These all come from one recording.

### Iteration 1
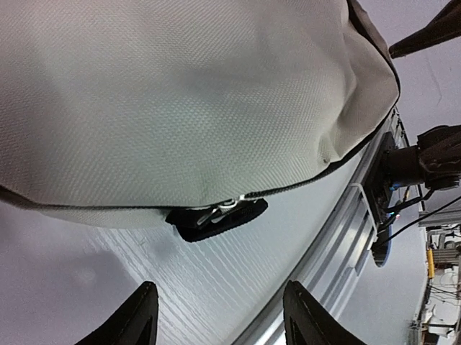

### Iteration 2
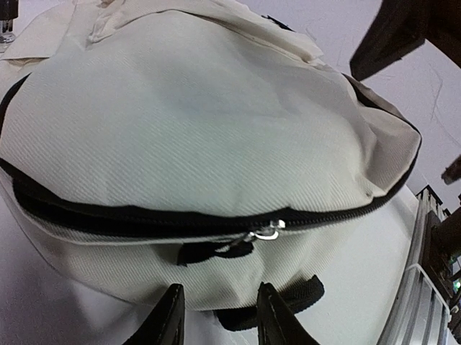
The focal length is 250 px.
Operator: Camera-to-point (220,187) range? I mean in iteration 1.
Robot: 7.1 cm
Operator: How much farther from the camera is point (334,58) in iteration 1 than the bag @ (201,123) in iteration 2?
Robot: 4.0 cm
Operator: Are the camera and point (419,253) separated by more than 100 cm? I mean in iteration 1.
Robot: No
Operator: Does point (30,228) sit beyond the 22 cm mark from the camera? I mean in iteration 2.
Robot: No
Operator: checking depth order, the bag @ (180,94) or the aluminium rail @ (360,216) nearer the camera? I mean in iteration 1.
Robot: The bag
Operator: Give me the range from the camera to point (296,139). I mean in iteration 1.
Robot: 8.2 cm
